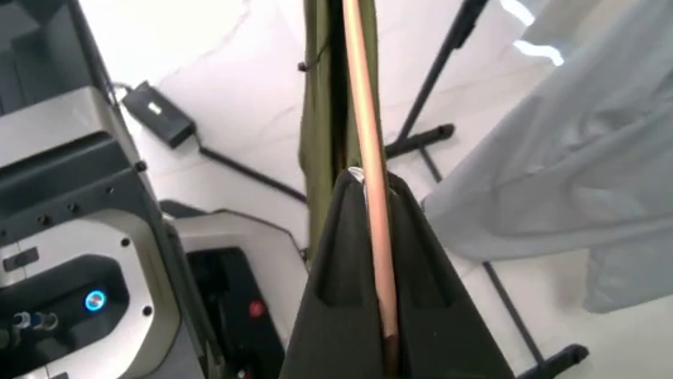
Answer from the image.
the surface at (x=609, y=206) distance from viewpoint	23.4 inches
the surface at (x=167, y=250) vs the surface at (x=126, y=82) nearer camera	The surface at (x=167, y=250)
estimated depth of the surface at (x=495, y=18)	59.2 inches
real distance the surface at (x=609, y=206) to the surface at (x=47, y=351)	27.4 inches
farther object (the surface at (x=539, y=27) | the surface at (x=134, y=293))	The surface at (x=539, y=27)
